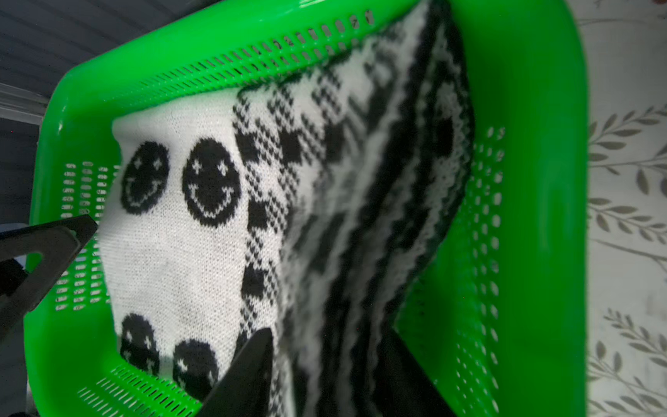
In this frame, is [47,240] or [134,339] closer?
[47,240]

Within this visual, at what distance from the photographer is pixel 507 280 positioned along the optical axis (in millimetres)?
85

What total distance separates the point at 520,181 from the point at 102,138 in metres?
0.313

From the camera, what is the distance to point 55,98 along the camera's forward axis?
0.211 meters

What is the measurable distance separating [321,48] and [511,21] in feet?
0.272

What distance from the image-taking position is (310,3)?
11.3cm

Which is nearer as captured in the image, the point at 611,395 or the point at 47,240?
the point at 611,395

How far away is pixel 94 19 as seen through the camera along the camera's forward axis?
28.7 cm

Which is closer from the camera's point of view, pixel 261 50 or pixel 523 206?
pixel 523 206

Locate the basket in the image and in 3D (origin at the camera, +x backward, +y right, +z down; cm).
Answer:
(529, 127), at (-7.9, 6.0, -2.3)

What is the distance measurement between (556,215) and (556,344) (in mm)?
33

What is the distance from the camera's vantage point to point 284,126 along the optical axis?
0.467 ft

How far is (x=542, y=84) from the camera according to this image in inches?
3.03

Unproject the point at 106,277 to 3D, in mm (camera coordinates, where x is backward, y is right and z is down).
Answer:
(-240, -211, 59)

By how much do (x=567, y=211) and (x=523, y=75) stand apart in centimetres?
4.1

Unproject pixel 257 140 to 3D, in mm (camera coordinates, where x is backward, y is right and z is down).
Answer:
(-157, -46, -39)

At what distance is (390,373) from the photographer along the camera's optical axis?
76mm

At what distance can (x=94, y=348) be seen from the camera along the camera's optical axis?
0.790ft
